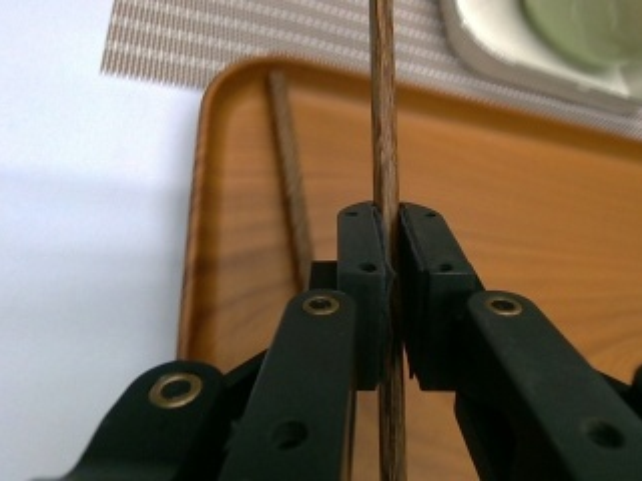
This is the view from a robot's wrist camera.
camera to the point at (476, 371) distance pls
Answer:
0.07 m
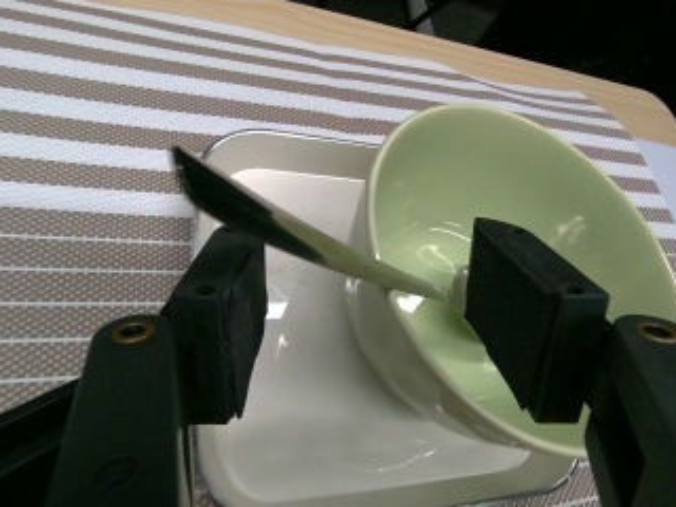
camera to the point at (51, 72) distance pls
Answer:
0.19 m
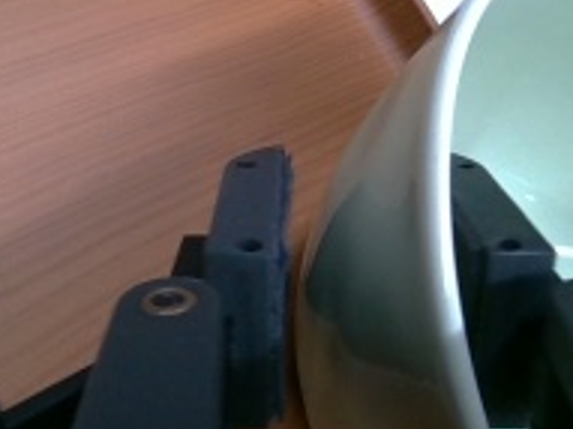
camera to the point at (400, 49) distance pls
Answer:
0.17 m
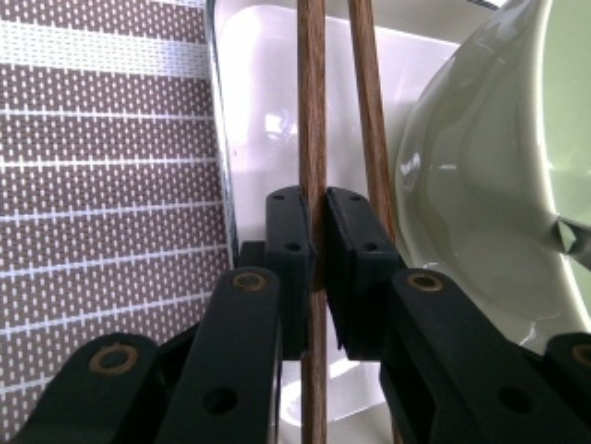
camera to the point at (464, 296) distance pls
Answer:
0.07 m
